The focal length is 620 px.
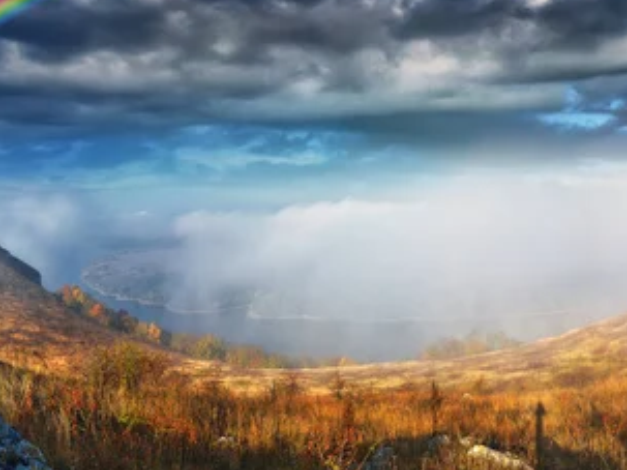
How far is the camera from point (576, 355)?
26.3 meters

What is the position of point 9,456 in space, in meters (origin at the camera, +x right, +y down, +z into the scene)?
(-2.16, 1.62, 4.60)

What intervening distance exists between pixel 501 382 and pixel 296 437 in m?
15.4

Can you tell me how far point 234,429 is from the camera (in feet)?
31.9

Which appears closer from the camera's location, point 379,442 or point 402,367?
point 379,442

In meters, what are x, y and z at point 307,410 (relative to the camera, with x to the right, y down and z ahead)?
(-0.10, 3.54, 12.13)

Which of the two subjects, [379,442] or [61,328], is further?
[61,328]

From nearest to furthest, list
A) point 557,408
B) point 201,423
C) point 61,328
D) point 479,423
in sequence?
point 201,423, point 479,423, point 557,408, point 61,328

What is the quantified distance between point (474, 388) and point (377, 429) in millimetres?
10741

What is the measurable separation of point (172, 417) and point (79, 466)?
99.1 inches

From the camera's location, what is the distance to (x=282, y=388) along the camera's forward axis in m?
15.7

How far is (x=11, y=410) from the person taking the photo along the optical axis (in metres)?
8.40

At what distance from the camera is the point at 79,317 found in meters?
27.4

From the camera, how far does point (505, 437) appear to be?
10.9m

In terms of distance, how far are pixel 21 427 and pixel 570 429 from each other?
32.2ft

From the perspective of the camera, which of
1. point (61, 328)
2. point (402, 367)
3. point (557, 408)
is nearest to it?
point (557, 408)

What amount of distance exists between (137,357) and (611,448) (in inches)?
361

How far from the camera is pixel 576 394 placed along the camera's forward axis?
17.1 metres

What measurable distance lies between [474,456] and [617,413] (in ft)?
21.1

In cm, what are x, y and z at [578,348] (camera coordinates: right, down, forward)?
(1257, 543, 2766)

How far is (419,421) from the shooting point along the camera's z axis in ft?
39.1

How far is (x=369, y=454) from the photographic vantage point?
8.77 metres
